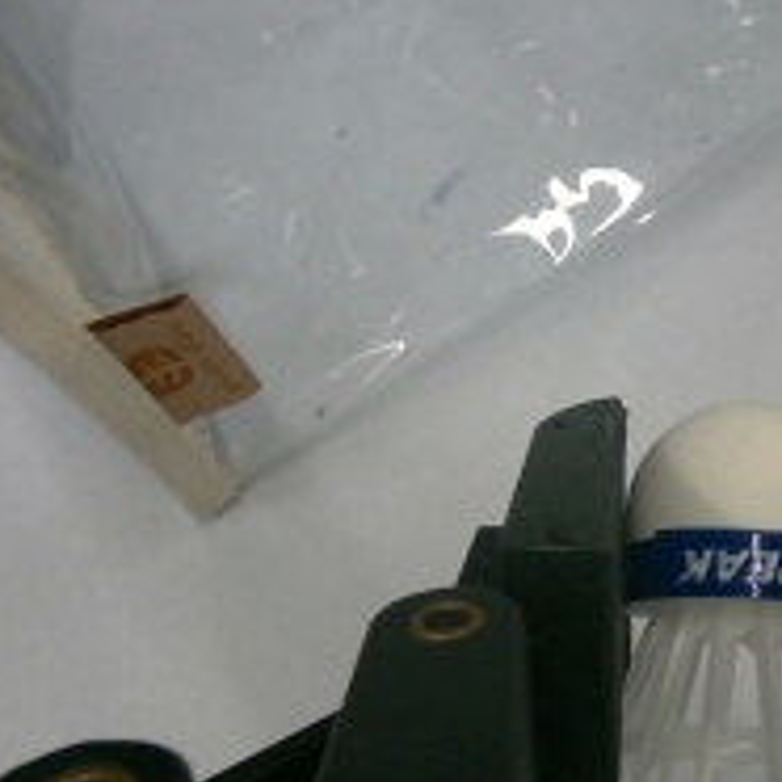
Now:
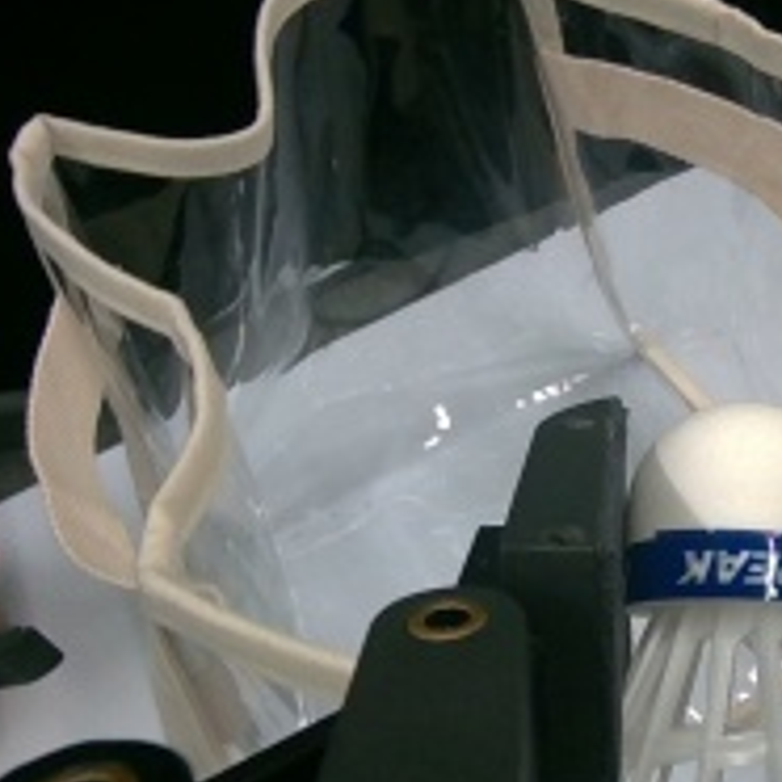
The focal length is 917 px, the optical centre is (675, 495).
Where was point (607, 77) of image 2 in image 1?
out of view
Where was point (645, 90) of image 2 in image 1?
out of view
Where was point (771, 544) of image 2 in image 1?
moved
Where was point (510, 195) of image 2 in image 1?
out of view
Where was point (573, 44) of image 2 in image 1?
out of view
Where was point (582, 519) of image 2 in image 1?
on the gripper
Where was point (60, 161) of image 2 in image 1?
out of view
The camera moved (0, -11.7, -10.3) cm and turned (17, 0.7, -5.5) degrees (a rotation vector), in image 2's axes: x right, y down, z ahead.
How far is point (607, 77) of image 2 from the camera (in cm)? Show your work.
Same point in image 1: out of view, so can't triangulate
Depth by eye ≈ 30.0 cm
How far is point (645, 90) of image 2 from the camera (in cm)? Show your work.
Same point in image 1: out of view, so can't triangulate
Depth by eye ≈ 29.7 cm
